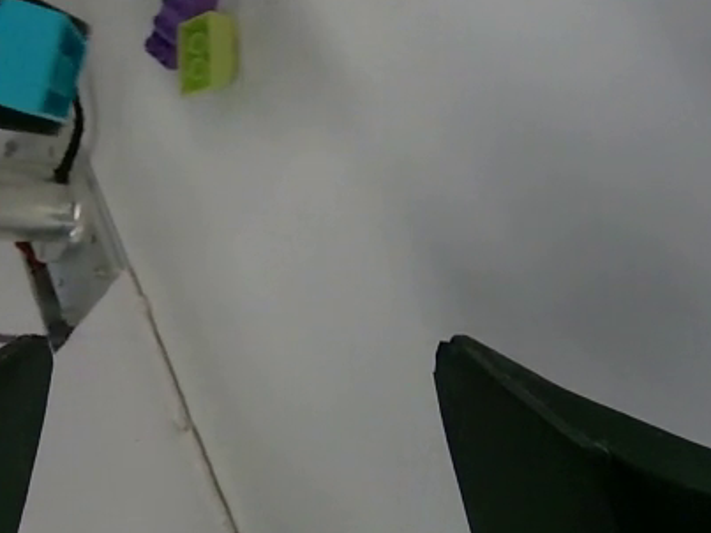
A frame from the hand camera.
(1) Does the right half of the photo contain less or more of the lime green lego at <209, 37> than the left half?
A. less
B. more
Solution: A
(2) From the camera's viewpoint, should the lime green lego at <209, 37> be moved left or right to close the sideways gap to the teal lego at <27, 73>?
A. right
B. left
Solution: B
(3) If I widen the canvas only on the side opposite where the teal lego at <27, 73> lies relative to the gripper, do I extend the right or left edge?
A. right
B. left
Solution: A
